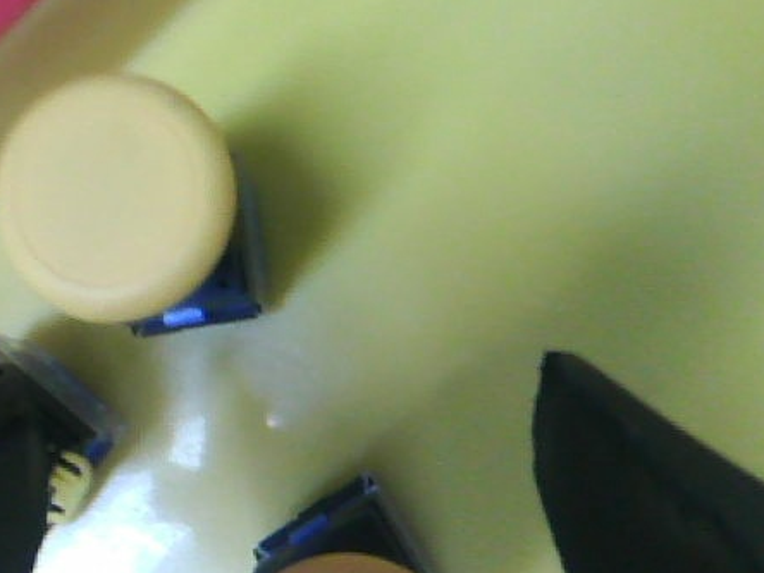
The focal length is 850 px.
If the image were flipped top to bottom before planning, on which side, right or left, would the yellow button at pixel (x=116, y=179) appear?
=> Left
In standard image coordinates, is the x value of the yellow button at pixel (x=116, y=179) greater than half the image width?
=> No
